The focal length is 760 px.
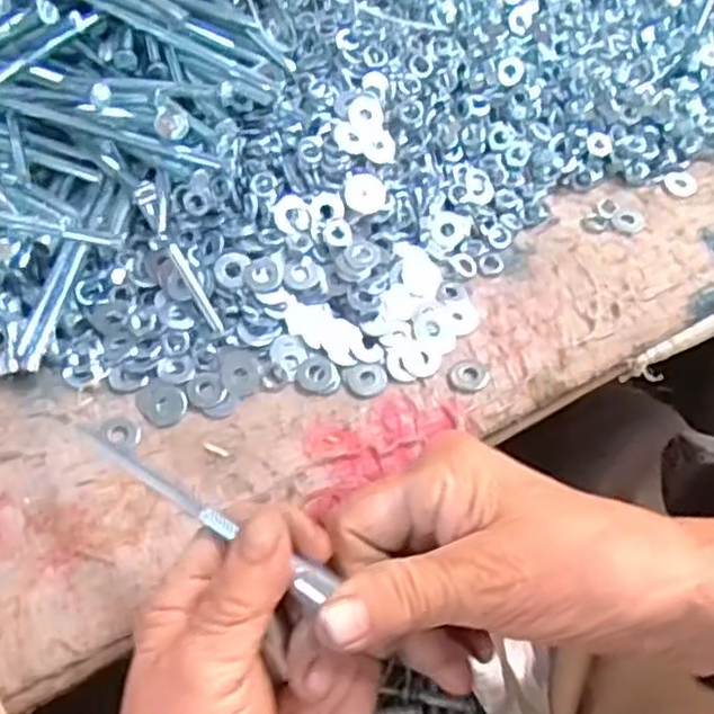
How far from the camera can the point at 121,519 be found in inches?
13.16

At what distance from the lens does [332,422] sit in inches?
14.01

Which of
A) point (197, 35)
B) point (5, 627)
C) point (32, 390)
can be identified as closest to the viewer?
point (5, 627)

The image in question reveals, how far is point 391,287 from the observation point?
0.385 m

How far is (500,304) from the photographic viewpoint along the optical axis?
15.45 inches

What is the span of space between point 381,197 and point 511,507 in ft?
0.663

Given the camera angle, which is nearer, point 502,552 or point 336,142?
point 502,552

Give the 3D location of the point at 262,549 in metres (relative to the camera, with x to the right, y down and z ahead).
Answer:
(-0.031, 0.063, 0.248)

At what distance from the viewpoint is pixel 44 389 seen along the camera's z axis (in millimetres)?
366

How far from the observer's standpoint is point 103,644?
0.310 metres

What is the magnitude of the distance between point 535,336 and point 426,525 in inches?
6.12

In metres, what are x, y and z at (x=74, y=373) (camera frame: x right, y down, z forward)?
(-0.137, 0.008, 0.369)

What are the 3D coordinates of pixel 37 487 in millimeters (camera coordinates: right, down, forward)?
(-144, 58, 340)

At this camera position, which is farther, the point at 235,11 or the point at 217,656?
the point at 235,11

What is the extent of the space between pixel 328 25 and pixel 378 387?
8.28 inches

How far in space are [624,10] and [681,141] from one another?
9.6 centimetres

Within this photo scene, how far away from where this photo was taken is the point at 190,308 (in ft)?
1.246

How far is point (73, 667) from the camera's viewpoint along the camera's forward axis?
1.006 feet

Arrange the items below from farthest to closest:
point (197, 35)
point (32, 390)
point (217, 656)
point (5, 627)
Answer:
1. point (197, 35)
2. point (32, 390)
3. point (5, 627)
4. point (217, 656)

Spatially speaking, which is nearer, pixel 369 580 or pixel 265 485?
pixel 369 580

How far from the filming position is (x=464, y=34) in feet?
1.402

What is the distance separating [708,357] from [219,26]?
695 mm

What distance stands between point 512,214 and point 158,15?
0.708 feet
